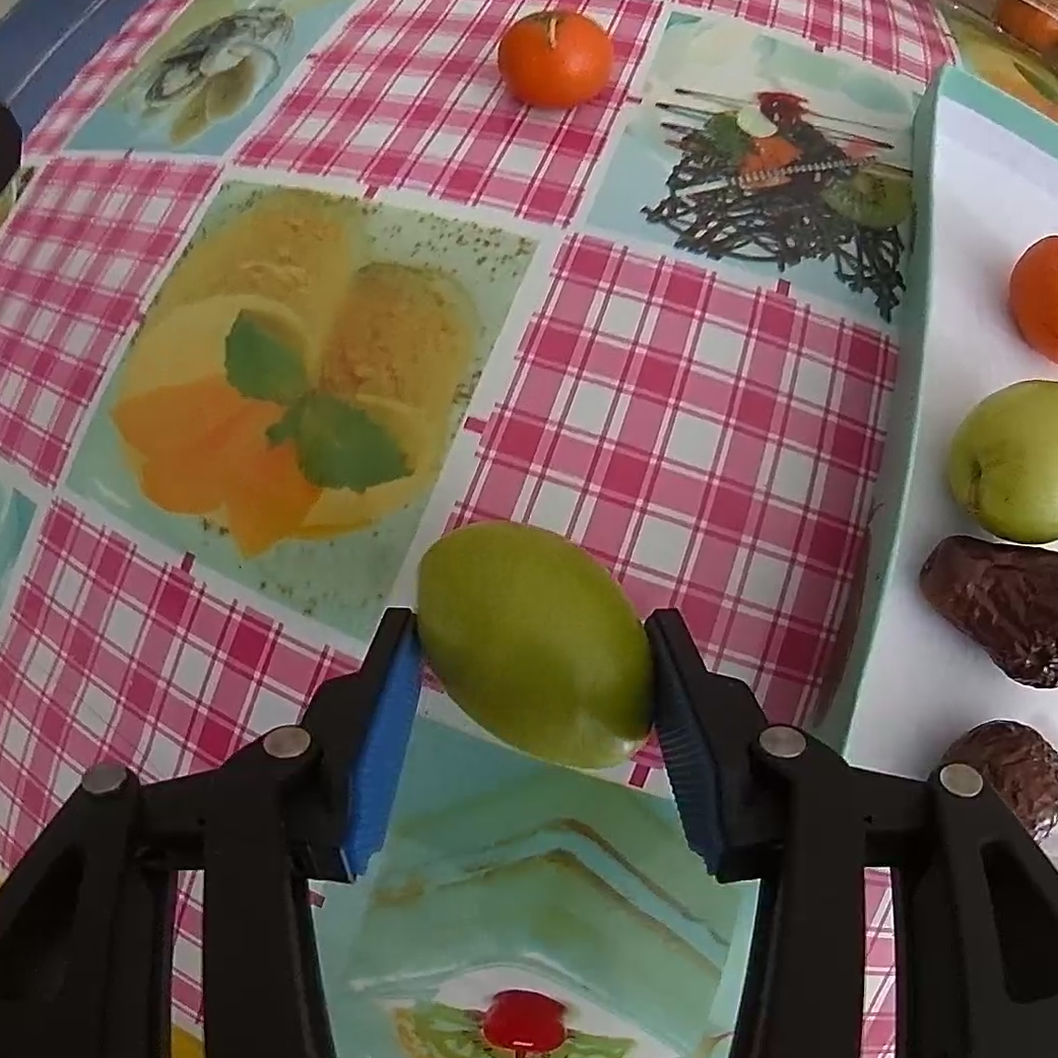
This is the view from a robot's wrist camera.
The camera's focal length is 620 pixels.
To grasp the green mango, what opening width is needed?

I'd put it at 4 cm.

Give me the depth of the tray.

Its depth is about 12 cm.

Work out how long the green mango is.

around 5 cm

